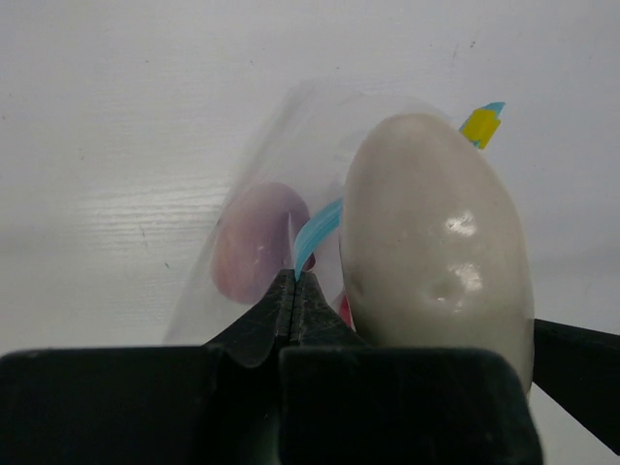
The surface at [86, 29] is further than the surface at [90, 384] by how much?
From the viewpoint, the surface at [86, 29] is farther than the surface at [90, 384] by approximately 9.4 inches.
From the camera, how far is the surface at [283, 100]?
The image puts the surface at [283, 100] at a depth of 11.4 inches.
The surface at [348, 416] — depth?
The surface at [348, 416] lies at roughly 1.2 inches from the camera.
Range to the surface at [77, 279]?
From where the picture was taken, the surface at [77, 279] is about 11.0 inches away.
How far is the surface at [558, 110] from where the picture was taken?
Along the camera's viewing axis, the surface at [558, 110] is 12.5 inches out.
